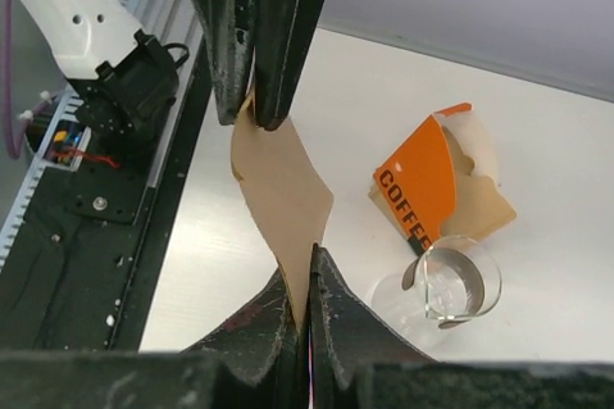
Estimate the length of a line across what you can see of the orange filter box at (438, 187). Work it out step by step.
True size ~ 13.6 cm
Opposite edges: (390, 218), (494, 153)
Size in the image = sqrt((494 - 390)**2 + (218 - 153)**2) = 123 px
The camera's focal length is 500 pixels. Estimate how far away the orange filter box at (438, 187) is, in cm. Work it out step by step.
Distance = focal length * true size / size in the image = 500 * 13.6 / 123 = 55.3 cm
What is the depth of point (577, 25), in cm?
72.6
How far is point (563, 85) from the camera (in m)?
0.814
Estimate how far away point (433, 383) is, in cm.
3.3
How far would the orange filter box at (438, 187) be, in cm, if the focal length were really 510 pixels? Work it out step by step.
Distance = focal length * true size / size in the image = 510 * 13.6 / 123 = 56.4 cm
